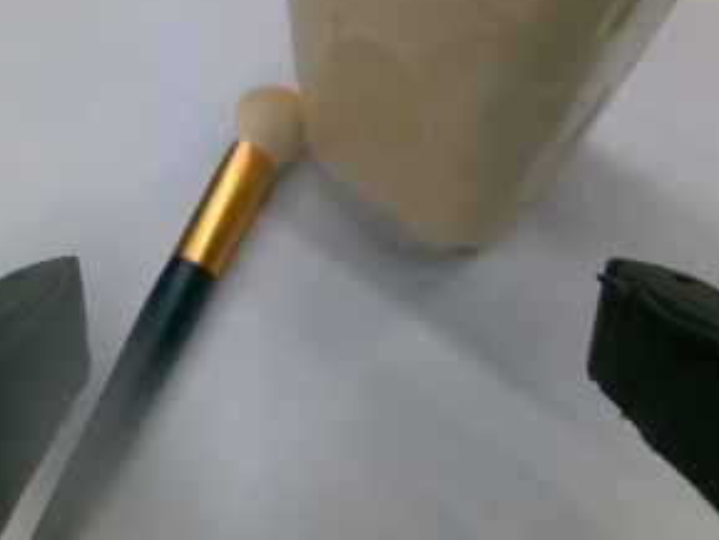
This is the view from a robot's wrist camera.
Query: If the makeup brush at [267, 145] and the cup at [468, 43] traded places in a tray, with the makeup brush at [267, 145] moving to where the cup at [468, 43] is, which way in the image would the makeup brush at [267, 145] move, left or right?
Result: right
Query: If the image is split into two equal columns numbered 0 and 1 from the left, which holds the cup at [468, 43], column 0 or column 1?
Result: column 1
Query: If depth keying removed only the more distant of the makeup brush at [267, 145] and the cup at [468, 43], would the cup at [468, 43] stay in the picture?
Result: yes
